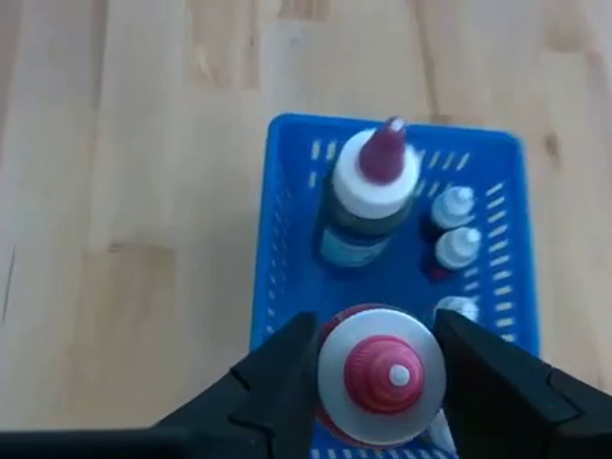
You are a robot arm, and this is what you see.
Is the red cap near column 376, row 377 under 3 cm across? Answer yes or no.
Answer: Yes.
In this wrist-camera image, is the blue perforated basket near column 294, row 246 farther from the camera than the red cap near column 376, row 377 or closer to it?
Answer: Farther.
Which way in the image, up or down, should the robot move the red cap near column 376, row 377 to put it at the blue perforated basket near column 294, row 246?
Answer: Up.
